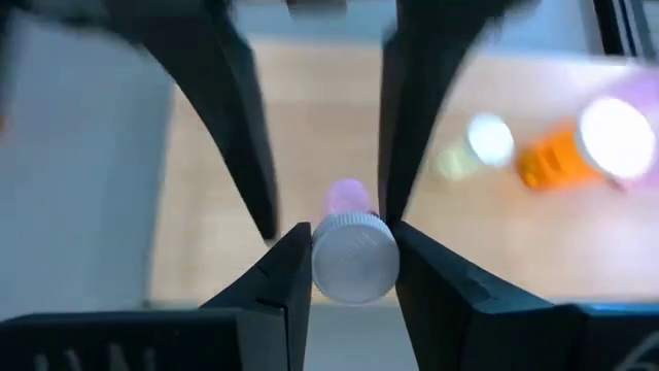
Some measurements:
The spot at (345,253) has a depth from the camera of 0.094 metres.
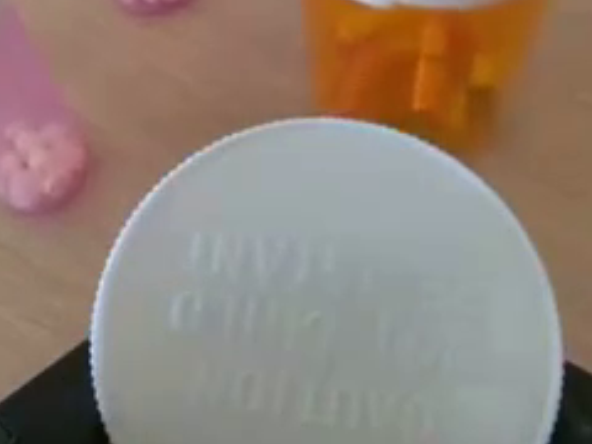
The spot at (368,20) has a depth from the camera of 0.119 metres.
